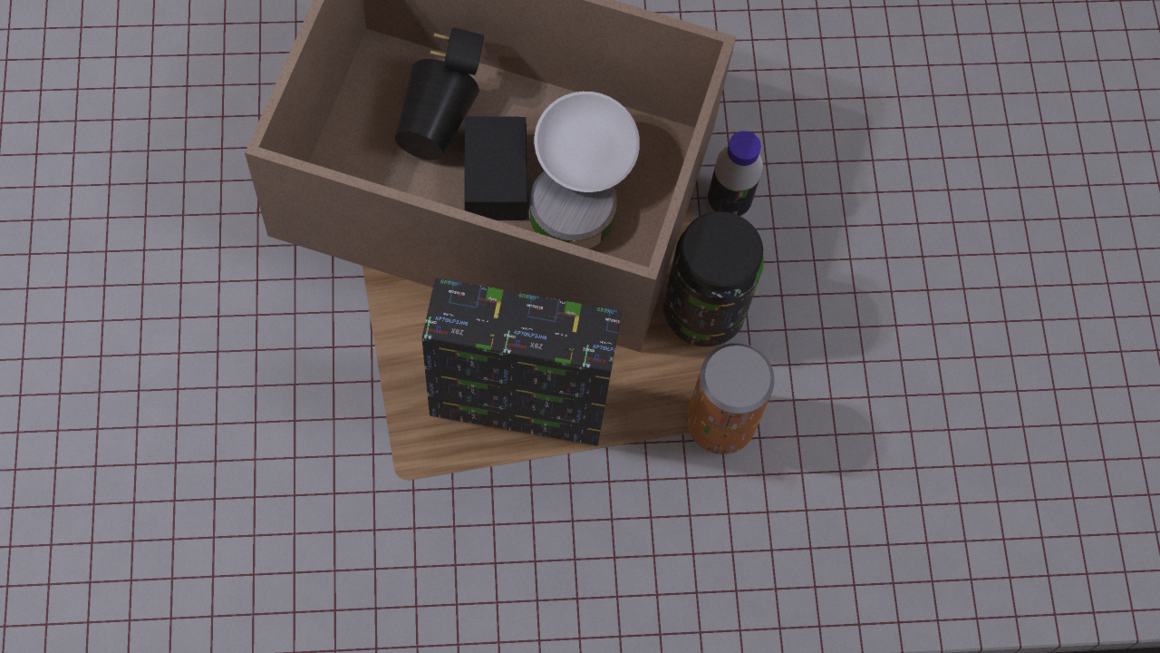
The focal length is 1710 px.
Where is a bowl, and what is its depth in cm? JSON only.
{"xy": [586, 141], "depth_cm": 167.4}
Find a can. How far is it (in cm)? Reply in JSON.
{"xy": [571, 212], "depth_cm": 165.3}
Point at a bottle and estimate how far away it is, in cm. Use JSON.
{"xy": [736, 175], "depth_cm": 161.3}
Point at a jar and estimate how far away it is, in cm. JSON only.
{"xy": [713, 278], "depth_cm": 151.8}
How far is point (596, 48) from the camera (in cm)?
165.9
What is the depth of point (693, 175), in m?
1.604
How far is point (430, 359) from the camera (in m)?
1.471
